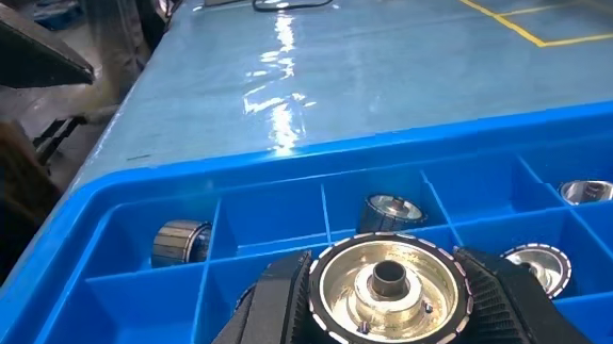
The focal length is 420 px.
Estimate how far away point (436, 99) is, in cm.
41.6
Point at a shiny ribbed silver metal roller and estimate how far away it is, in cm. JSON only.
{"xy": [391, 302], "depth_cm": 8.2}
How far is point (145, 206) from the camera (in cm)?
20.4
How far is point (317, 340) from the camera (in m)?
0.082
